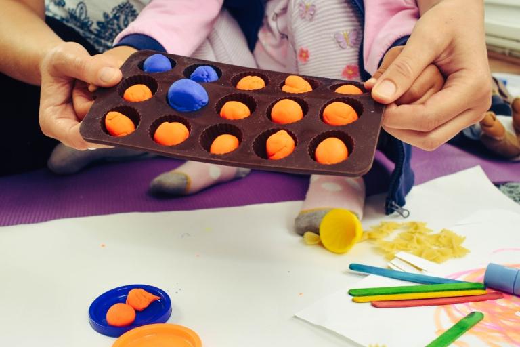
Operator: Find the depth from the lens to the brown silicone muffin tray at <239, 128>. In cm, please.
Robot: Relative to the camera, the brown silicone muffin tray at <239, 128> sits at a depth of 67.6 cm.
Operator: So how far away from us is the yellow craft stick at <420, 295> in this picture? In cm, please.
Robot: The scene depth at the yellow craft stick at <420, 295> is 67.1 cm.
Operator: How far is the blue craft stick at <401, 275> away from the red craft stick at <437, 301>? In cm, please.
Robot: From the blue craft stick at <401, 275> to the red craft stick at <437, 301> it is 4.5 cm.
